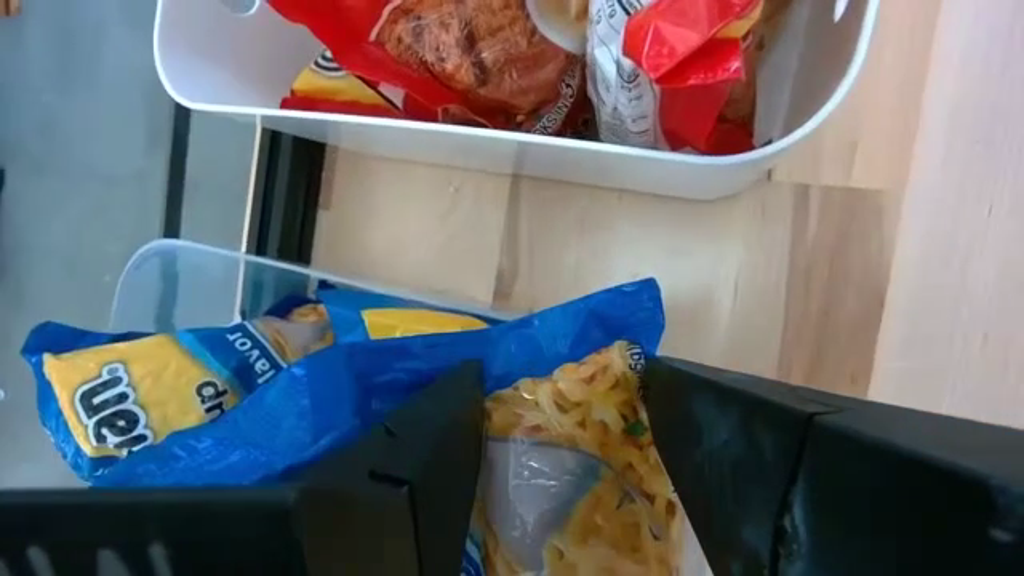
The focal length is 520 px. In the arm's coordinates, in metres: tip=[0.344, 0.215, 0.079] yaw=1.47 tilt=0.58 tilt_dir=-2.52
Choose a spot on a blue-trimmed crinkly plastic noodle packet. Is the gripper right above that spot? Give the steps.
Blue-trimmed crinkly plastic noodle packet: pixel (551, 424)
Spot straight below the gripper: (564, 383)
Offset right in the picture ≈ 0.001 m
Offset up in the picture ≈ -0.006 m
Picture right, in the arm's axes = (cos(yaw), sin(yaw)) = (cos(1.47), sin(1.47)) = (0.101, 0.995)
Picture up, in the arm's axes = (-sin(yaw), cos(yaw)) = (-0.995, 0.101)
Move = offset right * picture right + offset up * picture up = 0.001 * (0.101, 0.995) + (-0.006) * (-0.995, 0.101) = (0.006, 0.000) m
Goal = tip + move = (0.344, 0.215) + (0.006, 0.000) = (0.350, 0.215) m
Length of the move = sqrt(0.006^2 + 0.000^2) = 0.006 m
Lined up (within 0.02 m)? 0.006 < 0.02, so yes
